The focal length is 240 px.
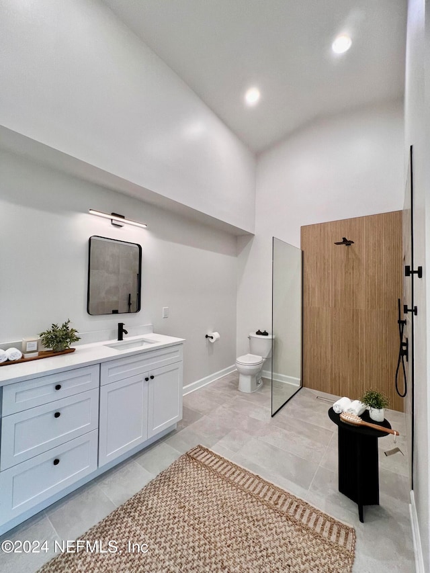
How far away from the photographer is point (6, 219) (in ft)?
5.68

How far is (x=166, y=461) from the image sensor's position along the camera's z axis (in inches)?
75.2

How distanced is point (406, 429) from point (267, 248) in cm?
266

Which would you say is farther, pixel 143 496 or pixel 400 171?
pixel 400 171

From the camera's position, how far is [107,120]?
1944 mm

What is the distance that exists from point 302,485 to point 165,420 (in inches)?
45.4

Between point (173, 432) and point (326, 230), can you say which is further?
point (326, 230)

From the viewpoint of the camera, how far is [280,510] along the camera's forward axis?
1494mm

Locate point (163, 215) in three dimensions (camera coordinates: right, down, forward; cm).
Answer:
(-60, -84, 287)

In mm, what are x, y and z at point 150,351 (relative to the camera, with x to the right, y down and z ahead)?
(-538, 541, 2027)

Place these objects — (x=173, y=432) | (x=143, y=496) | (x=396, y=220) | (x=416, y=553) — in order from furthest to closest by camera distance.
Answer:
(x=396, y=220) → (x=173, y=432) → (x=143, y=496) → (x=416, y=553)

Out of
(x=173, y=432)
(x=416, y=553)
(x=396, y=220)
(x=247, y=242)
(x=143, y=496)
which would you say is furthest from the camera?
(x=247, y=242)

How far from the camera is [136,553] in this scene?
1242mm

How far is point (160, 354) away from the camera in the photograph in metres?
2.12

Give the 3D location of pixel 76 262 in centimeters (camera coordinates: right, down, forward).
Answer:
(-119, -21, 210)

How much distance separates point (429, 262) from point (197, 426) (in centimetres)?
229

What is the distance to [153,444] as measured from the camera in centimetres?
212

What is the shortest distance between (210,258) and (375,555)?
121 inches

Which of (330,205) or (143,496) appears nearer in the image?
(143,496)

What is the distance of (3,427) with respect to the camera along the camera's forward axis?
1291 millimetres

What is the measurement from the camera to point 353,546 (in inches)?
51.0

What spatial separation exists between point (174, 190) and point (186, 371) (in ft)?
7.15

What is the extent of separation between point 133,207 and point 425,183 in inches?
92.8
